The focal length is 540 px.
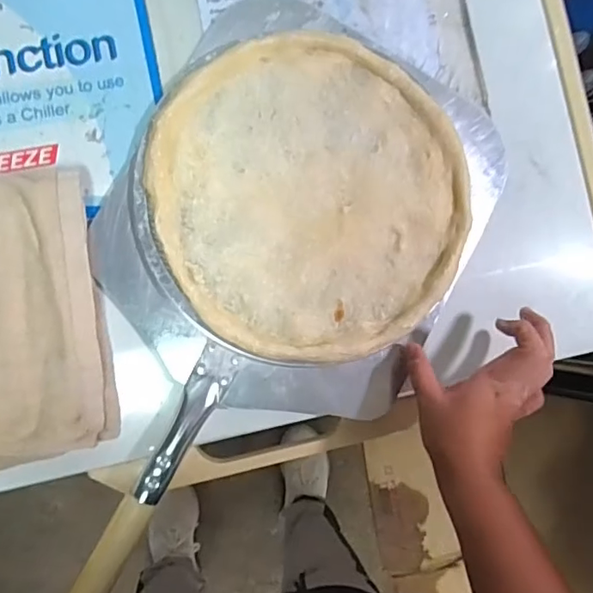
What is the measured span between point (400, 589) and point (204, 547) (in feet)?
1.46

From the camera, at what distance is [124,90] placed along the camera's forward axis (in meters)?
0.47

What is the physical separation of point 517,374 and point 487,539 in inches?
4.90

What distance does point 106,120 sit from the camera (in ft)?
1.53

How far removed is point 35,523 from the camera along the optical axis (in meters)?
1.12

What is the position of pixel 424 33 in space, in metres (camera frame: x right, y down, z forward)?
(0.120, -0.246, 0.503)

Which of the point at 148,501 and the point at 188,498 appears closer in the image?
the point at 148,501

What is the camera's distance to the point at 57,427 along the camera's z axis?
421mm

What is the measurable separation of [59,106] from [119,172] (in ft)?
0.25

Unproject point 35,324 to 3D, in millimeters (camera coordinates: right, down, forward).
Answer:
(-208, 22, 427)

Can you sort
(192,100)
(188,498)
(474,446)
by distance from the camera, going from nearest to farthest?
(474,446), (192,100), (188,498)

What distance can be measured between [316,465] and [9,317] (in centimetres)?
85.1

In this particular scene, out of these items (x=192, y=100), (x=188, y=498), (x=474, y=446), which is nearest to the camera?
(x=474, y=446)

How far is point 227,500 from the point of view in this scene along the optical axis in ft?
3.98

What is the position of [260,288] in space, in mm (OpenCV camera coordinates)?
(-31, -7, 460)

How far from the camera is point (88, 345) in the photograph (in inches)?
16.93

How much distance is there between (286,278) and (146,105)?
0.20 metres

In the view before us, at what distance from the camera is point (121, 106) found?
468 mm

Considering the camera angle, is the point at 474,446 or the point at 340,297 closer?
the point at 474,446

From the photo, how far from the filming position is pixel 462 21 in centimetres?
50.8

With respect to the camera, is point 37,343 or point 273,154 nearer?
point 37,343

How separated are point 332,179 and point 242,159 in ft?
0.26

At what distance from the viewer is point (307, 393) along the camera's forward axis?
47.9 cm
